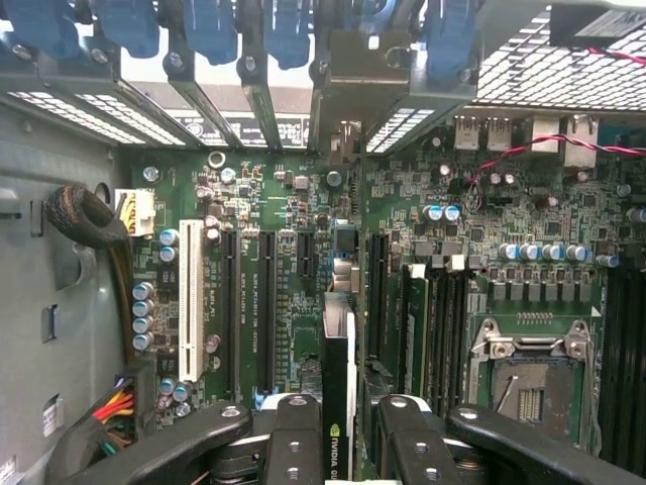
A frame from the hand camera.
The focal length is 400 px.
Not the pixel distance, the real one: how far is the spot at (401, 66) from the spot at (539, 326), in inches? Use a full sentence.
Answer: The vector from the spot at (401, 66) to the spot at (539, 326) has a length of 7.4 inches.
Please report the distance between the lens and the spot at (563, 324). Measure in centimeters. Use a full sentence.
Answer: From the viewpoint of this photo, the spot at (563, 324) is 23.4 centimeters away.
